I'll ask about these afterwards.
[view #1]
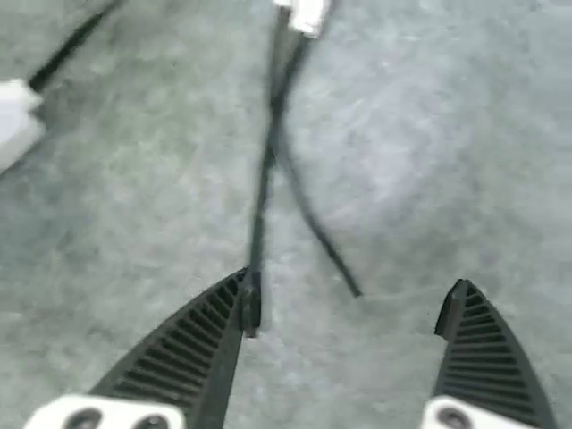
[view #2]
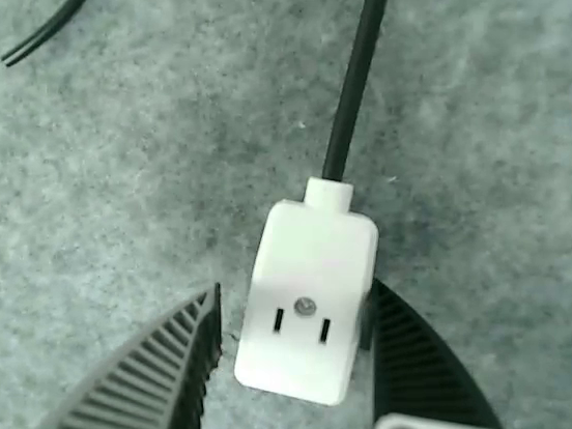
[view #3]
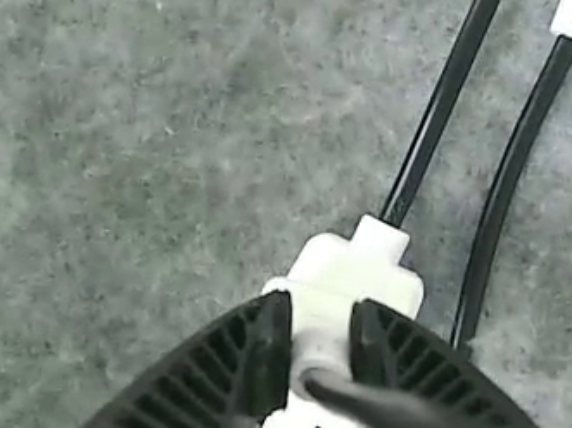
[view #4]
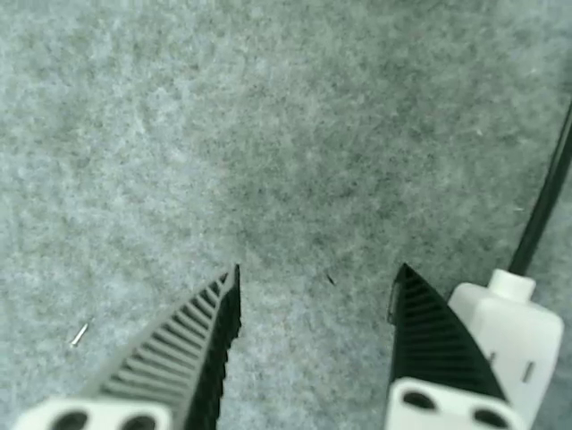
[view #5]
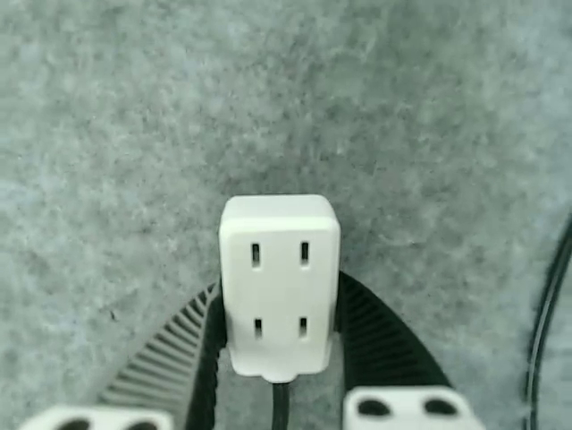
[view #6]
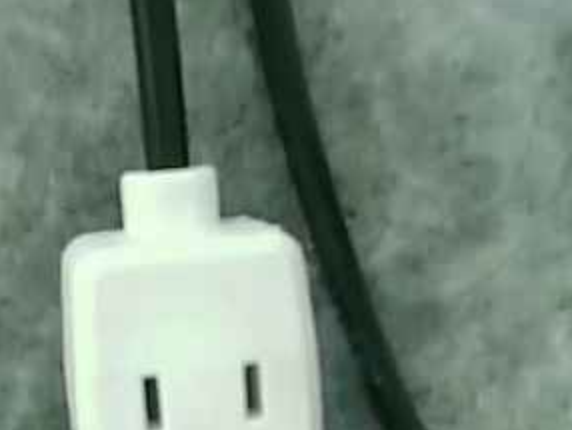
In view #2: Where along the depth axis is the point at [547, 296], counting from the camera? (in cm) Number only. 12.0
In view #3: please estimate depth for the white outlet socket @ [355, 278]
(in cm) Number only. 16.5
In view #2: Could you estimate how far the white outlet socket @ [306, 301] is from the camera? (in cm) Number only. 10.7
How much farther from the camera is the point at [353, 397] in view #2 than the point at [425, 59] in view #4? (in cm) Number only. 2.0
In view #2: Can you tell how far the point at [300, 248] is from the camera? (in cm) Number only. 10.6
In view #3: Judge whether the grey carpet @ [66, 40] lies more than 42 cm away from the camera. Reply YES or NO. NO.
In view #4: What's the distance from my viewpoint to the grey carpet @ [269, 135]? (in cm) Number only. 10.9
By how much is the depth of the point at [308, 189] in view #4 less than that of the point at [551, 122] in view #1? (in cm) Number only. 7.6
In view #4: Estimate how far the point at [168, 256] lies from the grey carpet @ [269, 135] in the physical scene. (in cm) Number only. 4.5
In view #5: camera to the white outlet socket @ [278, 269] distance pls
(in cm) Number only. 9.5
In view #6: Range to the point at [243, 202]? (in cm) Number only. 13.1
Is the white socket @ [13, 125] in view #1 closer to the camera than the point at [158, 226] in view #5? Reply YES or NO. NO.
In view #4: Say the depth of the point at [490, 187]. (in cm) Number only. 11.3
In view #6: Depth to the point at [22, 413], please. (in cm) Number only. 12.3
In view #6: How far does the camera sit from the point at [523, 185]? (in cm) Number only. 14.1
